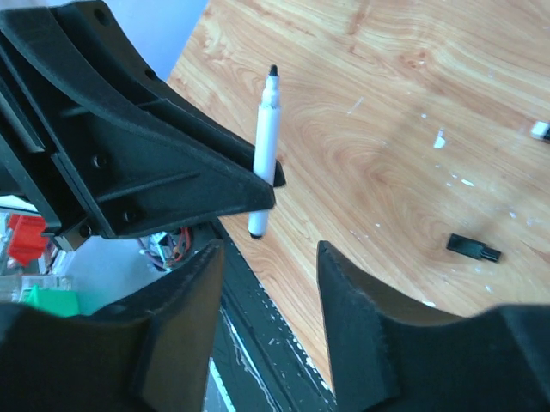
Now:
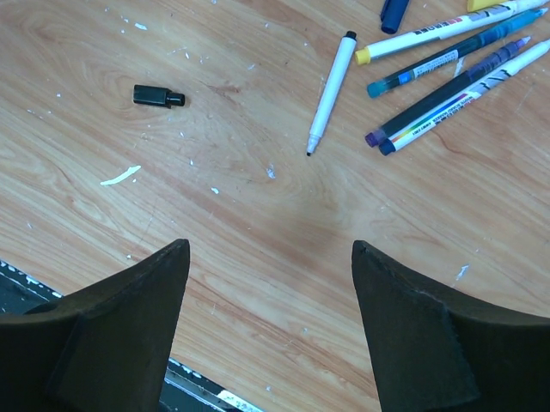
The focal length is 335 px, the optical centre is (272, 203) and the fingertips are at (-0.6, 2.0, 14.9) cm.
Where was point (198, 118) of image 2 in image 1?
[512, 277]
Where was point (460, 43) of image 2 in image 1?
out of view
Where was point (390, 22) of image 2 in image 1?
out of view
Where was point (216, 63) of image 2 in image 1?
[547, 228]
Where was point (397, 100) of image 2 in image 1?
out of view
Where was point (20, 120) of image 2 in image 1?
[342, 237]
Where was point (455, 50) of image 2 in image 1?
out of view
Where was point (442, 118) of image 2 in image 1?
out of view
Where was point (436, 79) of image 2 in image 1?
out of view
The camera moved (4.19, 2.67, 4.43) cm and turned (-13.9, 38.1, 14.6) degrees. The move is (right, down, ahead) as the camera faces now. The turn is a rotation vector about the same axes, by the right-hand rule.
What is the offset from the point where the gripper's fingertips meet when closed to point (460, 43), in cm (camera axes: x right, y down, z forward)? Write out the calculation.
Match in image 1: out of view, so can't triangulate
Depth ≈ 21.5 cm
Right of the camera ≈ 12.2 cm
Down from the camera ≈ -10.4 cm
From the fingertips = (right, down, depth) - fingertips = (12.2, -10.4, 21.5) - (-0.6, 2.0, 14.9) = (12.8, -12.4, 6.6) cm
If I closed now, would that point be between the fingertips? no
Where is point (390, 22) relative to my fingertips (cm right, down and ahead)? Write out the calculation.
Match in image 1: out of view, so can't triangulate
Depth ≈ 21.3 cm
Right of the camera ≈ 7.6 cm
Down from the camera ≈ -11.7 cm
From the fingertips = (right, down, depth) - fingertips = (7.6, -11.7, 21.3) - (-0.6, 2.0, 14.9) = (8.2, -13.7, 6.4) cm
If I closed now, would that point be between the fingertips? no
